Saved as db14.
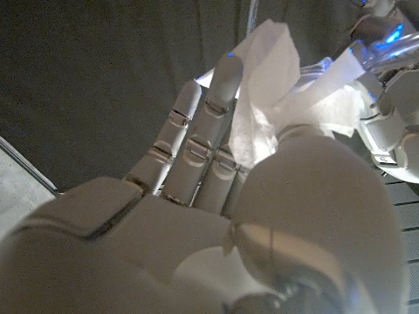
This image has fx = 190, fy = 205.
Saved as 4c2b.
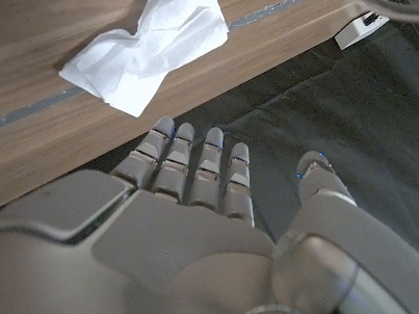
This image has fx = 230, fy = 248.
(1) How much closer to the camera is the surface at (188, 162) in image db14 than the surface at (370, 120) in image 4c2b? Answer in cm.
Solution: 51.4 cm
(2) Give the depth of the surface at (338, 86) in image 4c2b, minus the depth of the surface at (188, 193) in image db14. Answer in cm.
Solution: 51.8 cm
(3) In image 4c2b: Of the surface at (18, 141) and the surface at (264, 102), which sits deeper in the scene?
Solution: The surface at (264, 102)
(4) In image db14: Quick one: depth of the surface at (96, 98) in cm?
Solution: 57.6 cm
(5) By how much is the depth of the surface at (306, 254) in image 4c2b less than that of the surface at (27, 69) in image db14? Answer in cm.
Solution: 46.4 cm
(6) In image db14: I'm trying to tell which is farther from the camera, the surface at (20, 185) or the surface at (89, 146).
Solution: The surface at (20, 185)
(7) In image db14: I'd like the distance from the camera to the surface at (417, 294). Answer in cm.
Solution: 102.5 cm
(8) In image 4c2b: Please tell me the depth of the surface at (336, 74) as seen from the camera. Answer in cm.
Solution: 63.5 cm
